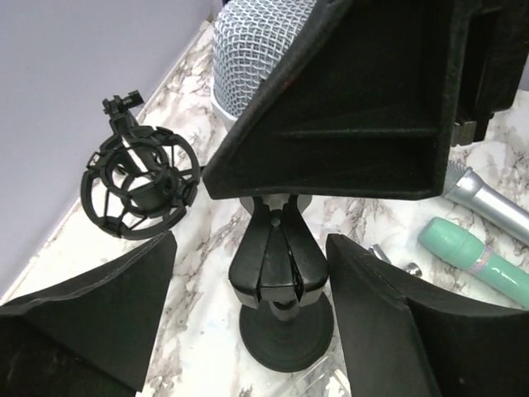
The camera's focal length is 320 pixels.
1. How deep is the microphone at (x=465, y=188) relative to the fingertips, in the gripper's pointing direction? Measure in centimeters.
approximately 19.2 centimeters
2. Along the line the hand is pointing, how far ahead of the fingertips does the round-based stand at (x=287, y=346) lie? Measure in centimeters.
approximately 2.4 centimeters
3. What lateral offset do the fingertips have to make up to be aligned with the round-based stand? Measure in centimeters.
right: 2.9 centimeters
4. Which way is the microphone at (x=465, y=188), left or right of the gripper jaws?
right
